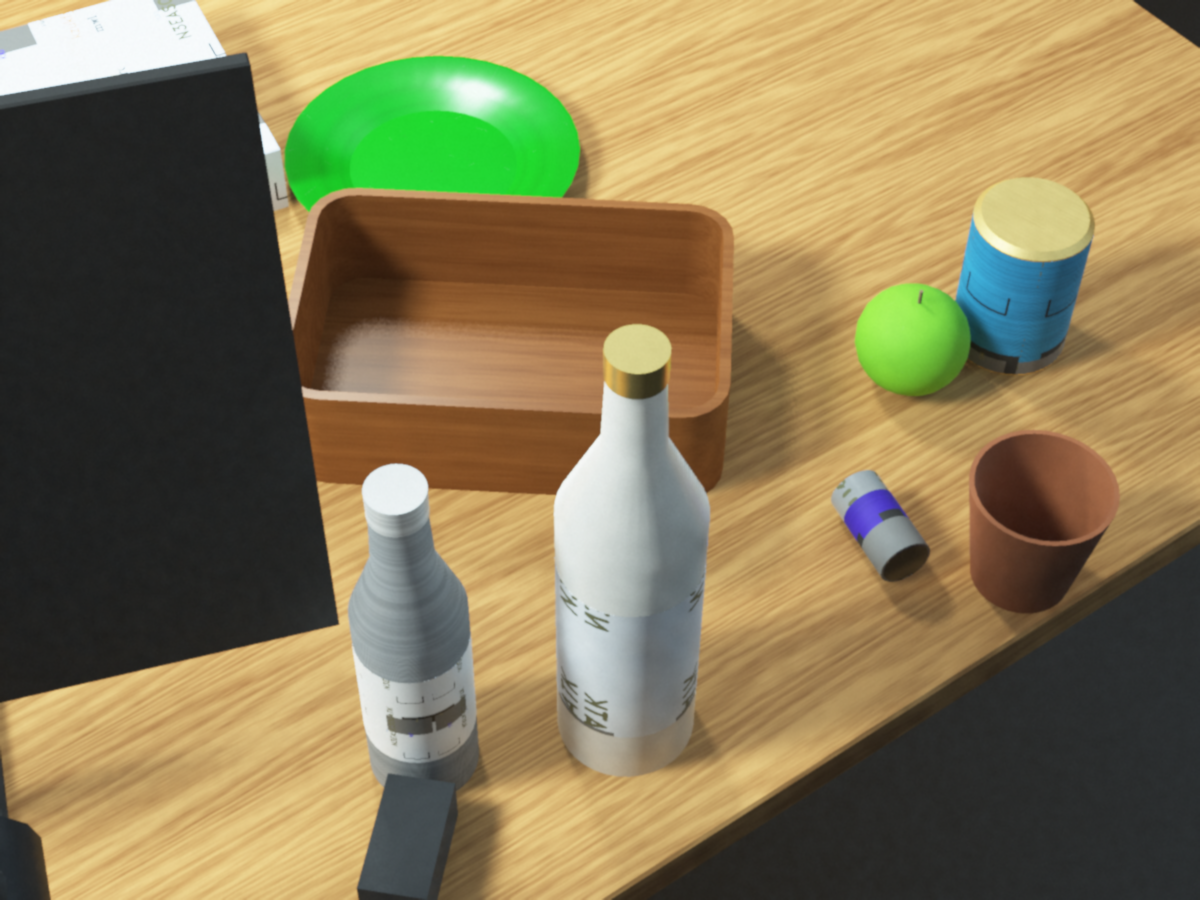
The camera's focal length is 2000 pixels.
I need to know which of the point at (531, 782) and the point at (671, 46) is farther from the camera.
point at (671, 46)
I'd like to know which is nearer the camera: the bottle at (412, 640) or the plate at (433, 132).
bottle
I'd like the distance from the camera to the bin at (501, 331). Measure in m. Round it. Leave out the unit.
1.3
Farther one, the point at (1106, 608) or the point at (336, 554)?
point at (1106, 608)
